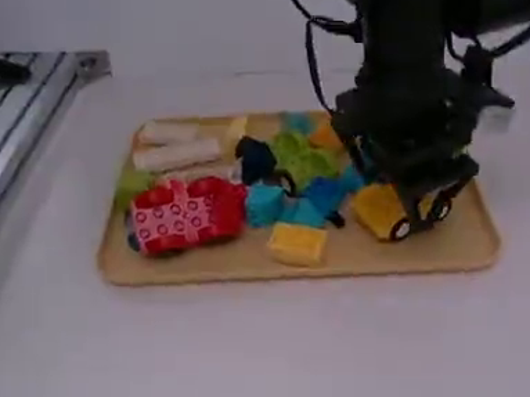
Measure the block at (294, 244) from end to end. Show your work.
Real size ≈ 5.0 cm
Edges: (269, 241), (324, 249)
Apparent size = √((324 − 269)² + (249 − 241)²) = 56 px
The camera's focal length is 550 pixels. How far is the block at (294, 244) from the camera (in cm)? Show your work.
Depth = focal length × real size ÷ apparent size = 550 × 5.0 ÷ 56 = 49.1 cm
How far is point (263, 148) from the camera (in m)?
0.560
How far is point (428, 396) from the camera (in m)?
0.408
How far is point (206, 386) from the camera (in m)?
0.420
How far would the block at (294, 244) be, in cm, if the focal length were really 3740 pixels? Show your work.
Depth = focal length × real size ÷ apparent size = 3740 × 5.0 ÷ 56 = 333.9 cm
